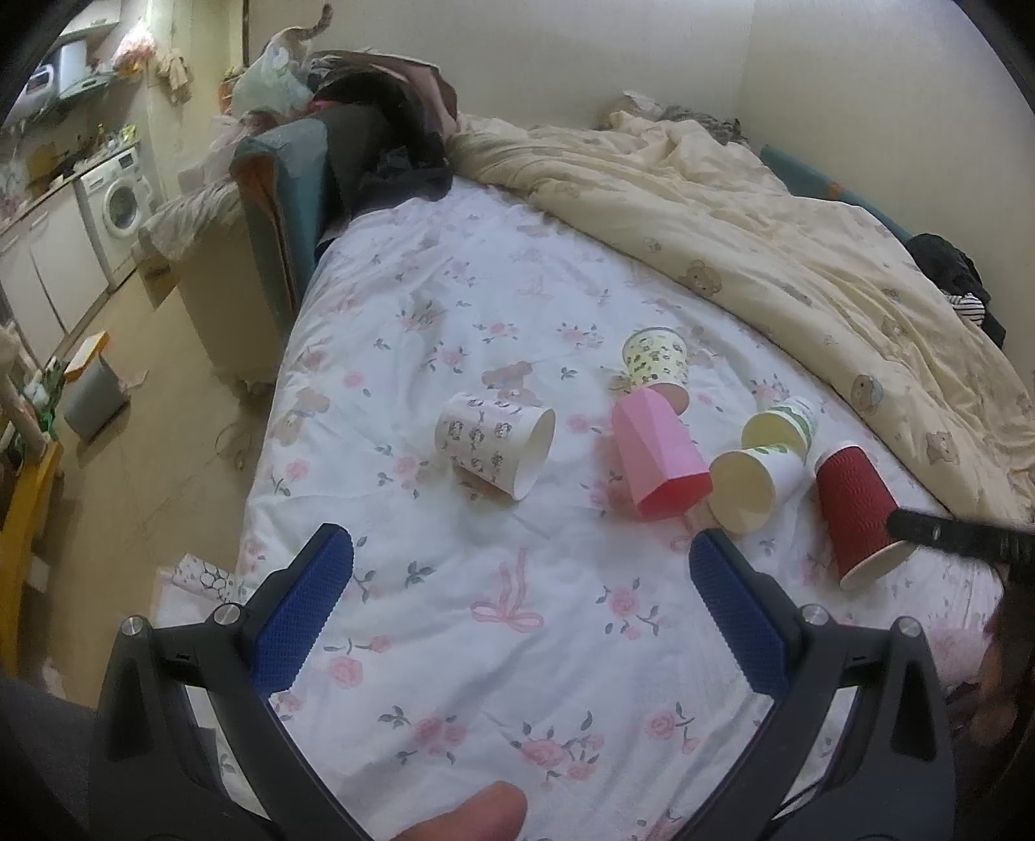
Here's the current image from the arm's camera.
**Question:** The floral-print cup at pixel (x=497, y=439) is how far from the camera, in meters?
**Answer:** Roughly 0.269 metres.

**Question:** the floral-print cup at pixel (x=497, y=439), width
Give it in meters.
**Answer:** Best guess: 0.058 metres.

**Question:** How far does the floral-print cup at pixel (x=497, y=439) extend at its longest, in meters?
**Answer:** About 0.092 metres.

